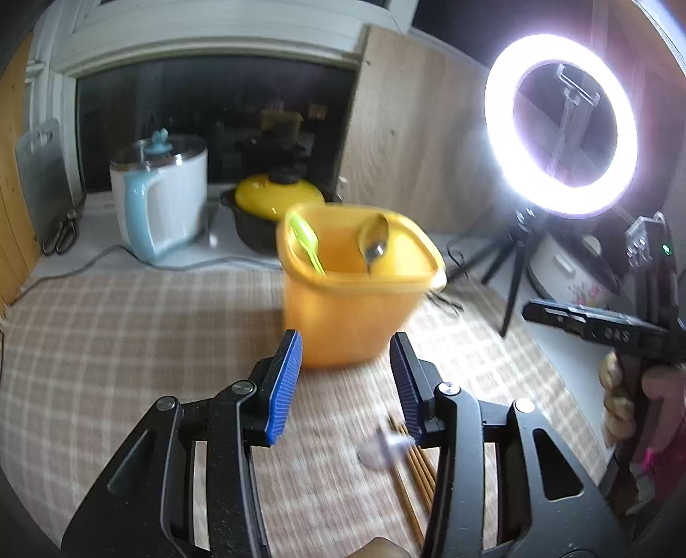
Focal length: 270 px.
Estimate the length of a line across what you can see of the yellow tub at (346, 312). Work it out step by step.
Physical size ~ 16.5 cm
Opposite edges: (356, 206), (370, 358)
Size in the image = sqrt((370 - 356)**2 + (358 - 206)**2) = 153 px
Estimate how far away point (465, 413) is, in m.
0.062
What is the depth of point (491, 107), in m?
0.250
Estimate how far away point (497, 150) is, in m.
0.281
